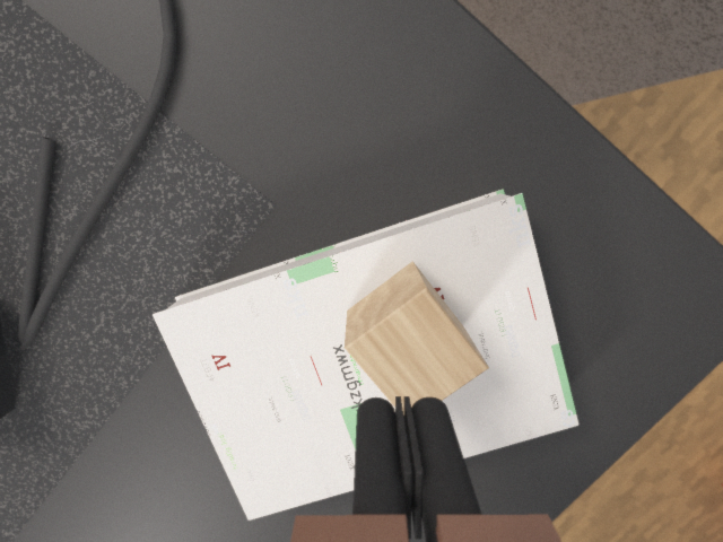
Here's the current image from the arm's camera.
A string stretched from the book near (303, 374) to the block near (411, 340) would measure 7.1 cm.
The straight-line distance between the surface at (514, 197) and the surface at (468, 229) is 2.3 cm.
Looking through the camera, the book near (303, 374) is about 21.3 cm away.
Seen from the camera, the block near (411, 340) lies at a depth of 16.3 cm.
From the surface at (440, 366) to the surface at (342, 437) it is 8.1 cm.
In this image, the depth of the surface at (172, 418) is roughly 24.9 cm.
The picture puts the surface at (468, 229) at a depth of 19.7 cm.
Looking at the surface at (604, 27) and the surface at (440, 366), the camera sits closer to the surface at (440, 366).
